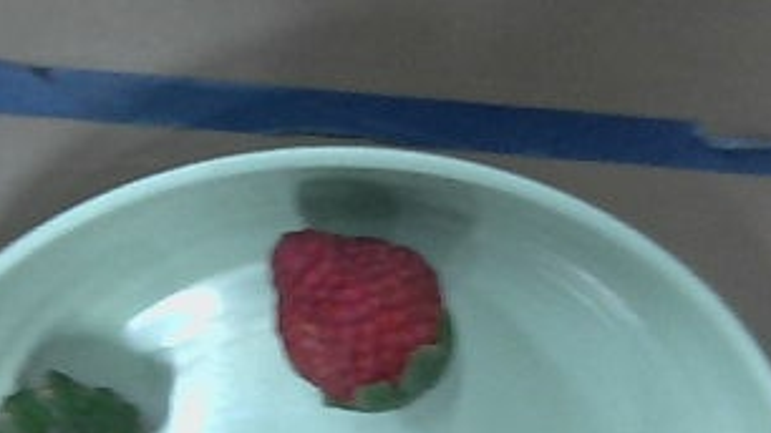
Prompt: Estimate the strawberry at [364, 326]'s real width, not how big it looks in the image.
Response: Width-wise, the strawberry at [364, 326] comes in at 3.1 cm.

